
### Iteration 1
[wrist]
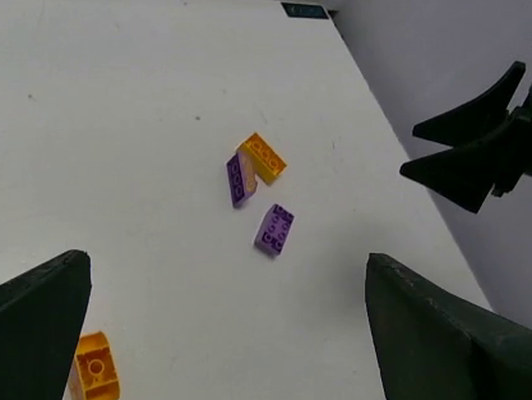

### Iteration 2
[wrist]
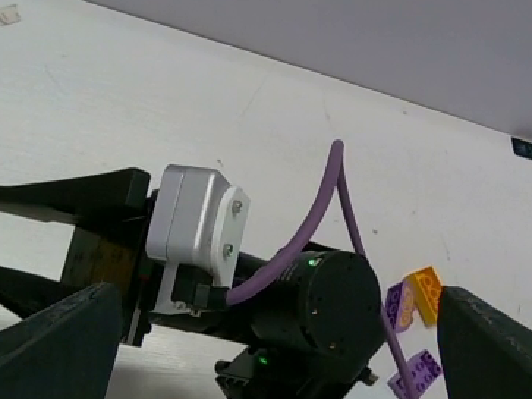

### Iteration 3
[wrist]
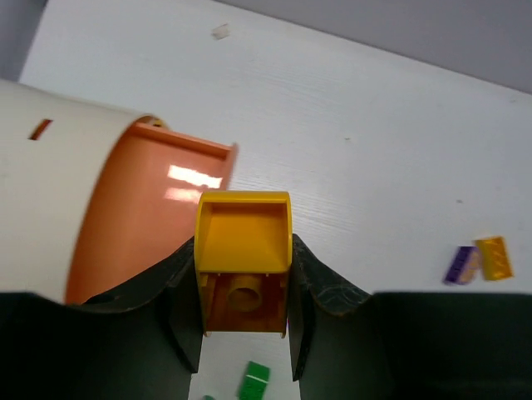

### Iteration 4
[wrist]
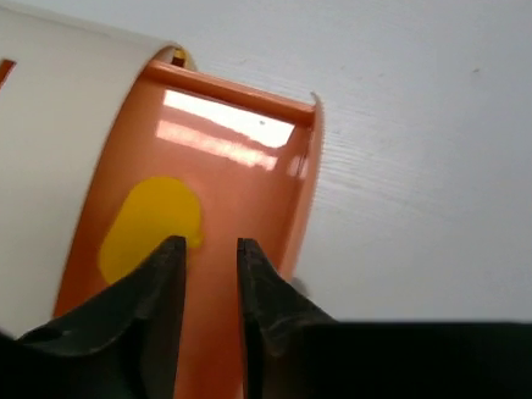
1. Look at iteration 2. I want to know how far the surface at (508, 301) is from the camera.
roughly 74.0 centimeters
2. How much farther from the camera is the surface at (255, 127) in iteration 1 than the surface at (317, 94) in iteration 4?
26.9 centimeters
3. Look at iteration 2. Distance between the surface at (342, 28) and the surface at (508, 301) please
roughly 41.1 centimeters
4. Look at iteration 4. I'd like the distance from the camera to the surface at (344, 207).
roughly 45.2 centimeters
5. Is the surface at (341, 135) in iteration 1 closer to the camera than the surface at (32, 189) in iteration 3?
no
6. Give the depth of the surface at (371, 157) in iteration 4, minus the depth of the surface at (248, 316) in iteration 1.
-11.8 centimeters
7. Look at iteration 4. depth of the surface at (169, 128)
roughly 24.9 centimeters
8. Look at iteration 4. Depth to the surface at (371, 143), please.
roughly 45.3 centimeters
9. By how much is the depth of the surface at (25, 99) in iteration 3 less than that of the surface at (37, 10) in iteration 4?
16.7 centimeters
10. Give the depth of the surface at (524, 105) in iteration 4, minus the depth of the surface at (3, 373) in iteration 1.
36.6 centimeters
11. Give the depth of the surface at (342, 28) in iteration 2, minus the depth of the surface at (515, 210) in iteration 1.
-13.0 centimeters
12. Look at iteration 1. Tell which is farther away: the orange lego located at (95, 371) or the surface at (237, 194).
the surface at (237, 194)
